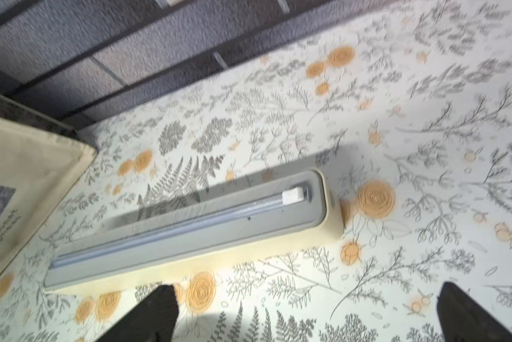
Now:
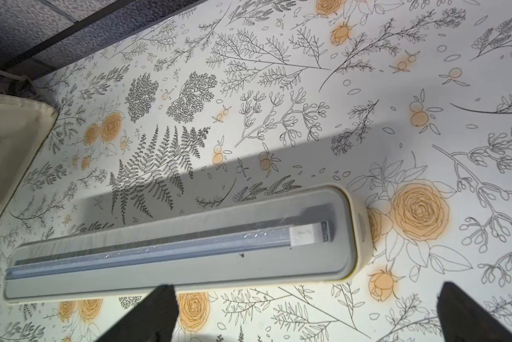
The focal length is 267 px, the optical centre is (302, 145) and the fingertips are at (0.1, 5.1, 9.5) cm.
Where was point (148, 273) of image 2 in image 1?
[177, 245]
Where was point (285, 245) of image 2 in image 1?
[279, 207]
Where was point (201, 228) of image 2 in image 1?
[220, 208]
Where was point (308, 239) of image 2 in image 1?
[294, 198]
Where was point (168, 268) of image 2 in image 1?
[193, 239]
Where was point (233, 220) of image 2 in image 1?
[244, 198]
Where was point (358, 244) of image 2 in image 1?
[327, 205]
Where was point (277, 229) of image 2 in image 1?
[274, 198]
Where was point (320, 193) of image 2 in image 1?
[302, 174]
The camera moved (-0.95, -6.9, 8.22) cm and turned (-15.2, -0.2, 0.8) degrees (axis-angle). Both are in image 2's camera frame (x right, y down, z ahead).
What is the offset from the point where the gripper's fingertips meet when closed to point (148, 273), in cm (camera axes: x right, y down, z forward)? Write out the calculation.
Same point in image 1: (177, 245)
Lens distortion: small
With the camera's turn undone = (177, 245) rotated by (15.2, 0.2, -0.8) degrees = (186, 171)
Disparity in y = 171 - 273 = -102 px
Pixels from centre = 171 - 145 = 26 px
Depth = (focal length * move down - pixels from centre * move ahead) / disparity = (267 * (-6.9) - 26 * 8.22) / (-102) = (-1842.3 - 213.72) / (-102) = -2056.02 / (-102) = 20.2 cm
Right of the camera: about -11.7 cm
Down from the camera: about 9.0 cm
Offset = (right, down, depth) - fingertips = (-11.7, 9.0, 20.2) - (0.1, 5.1, 9.5) = (-11.8, 3.9, 10.7) cm
Between the fingers? no
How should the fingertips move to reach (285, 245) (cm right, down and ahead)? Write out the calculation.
Same point in image 1: (279, 207)
Lens distortion: small
With the camera's turn undone = (279, 207) rotated by (15.2, 0.2, -0.8) degrees = (281, 135)
Disparity in y = 135 - 245 = -110 px
Pixels from centre = 135 - 145 = -10 px
Depth = (focal length * move down - pixels from centre * move ahead) / disparity = (267 * (-6.9) - (-10) * 8.22) / (-110) = (-1842.3 - (-82.2)) / (-110) = -1760.1 / (-110) = 16.0 cm
Right of the camera: about -1.0 cm
Down from the camera: about 5.5 cm
Offset = (right, down, depth) - fingertips = (-1.0, 5.5, 16.0) - (0.1, 5.1, 9.5) = (-1.1, 0.4, 6.5) cm
Between the fingers? no
